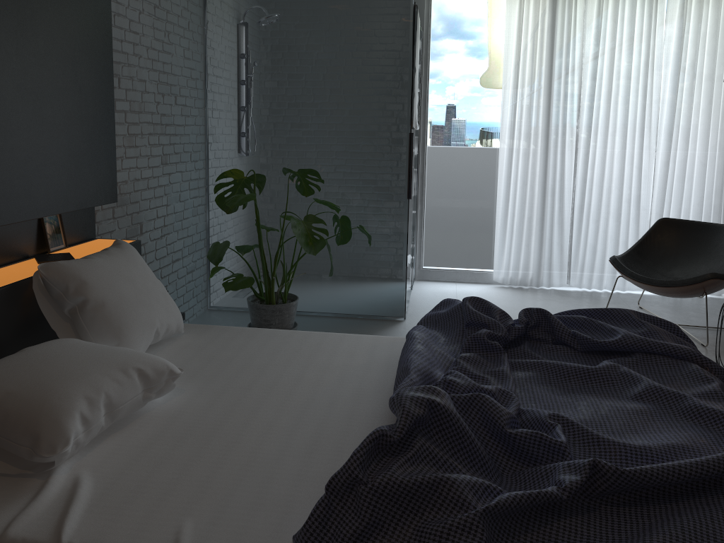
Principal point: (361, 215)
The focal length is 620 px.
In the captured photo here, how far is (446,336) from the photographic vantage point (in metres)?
2.24

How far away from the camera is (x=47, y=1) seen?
7.42 ft

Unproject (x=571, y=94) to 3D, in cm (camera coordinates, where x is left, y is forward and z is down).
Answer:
(-167, 499, -97)

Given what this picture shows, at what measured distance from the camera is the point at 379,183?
4.16 metres

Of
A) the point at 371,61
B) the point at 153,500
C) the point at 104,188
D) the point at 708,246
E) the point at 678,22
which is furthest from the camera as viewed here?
the point at 678,22

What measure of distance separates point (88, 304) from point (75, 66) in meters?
0.98

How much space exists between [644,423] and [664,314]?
326cm

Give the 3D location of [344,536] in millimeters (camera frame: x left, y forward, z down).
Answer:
(33, 1204, 618)

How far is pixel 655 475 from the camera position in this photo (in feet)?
4.27

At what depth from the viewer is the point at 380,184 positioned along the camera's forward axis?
4.17 meters

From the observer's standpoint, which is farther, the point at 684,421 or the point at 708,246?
the point at 708,246

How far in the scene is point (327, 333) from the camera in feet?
8.50

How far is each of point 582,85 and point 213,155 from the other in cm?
292

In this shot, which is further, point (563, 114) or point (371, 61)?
point (563, 114)

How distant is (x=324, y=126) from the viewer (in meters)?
4.17

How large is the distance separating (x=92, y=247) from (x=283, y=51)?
206 cm

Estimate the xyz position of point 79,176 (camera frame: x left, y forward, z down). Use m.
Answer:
(1.13, 2.50, -0.16)

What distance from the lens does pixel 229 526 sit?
1.32m

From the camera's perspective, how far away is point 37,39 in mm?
2210

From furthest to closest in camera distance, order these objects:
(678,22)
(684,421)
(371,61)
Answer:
(678,22) → (371,61) → (684,421)

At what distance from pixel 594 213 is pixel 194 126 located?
3215mm

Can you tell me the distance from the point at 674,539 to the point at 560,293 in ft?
13.2
